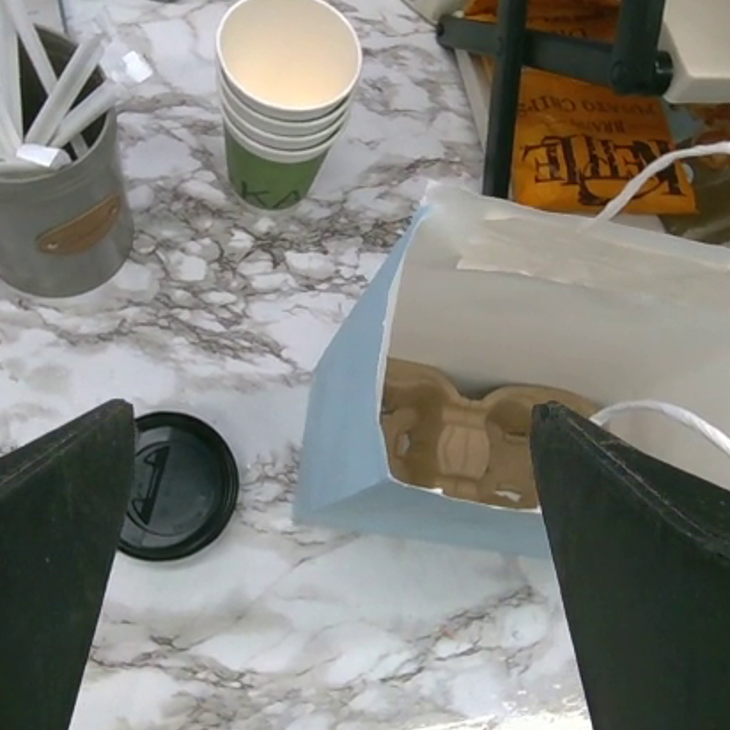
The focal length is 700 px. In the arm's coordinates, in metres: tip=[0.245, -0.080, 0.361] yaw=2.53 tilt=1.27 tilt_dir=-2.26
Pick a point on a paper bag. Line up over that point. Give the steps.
Paper bag: at (497, 293)
Spot straight below the gripper: (231, 548)
Gap right in the picture ≈ 0.113 m
Gap up in the picture ≈ 0.110 m
Picture right, in the arm's axes = (cos(yaw), sin(yaw)) = (cos(2.53), sin(2.53)) = (-0.819, 0.574)
Picture up, in the arm's axes = (-sin(yaw), cos(yaw)) = (-0.574, -0.819)
Move = gap right × picture right + gap up × picture up = 0.113 × (-0.819, 0.574) + 0.110 × (-0.574, -0.819) = (-0.156, -0.025) m
Target = tip + move = (0.245, -0.080) + (-0.156, -0.025) = (0.089, -0.105) m
Distance to move = √((-0.156)² + (-0.025)²) = 0.158 m
Lined up before the move (within 0.02 m)? 0.158 ≥ 0.02, so no
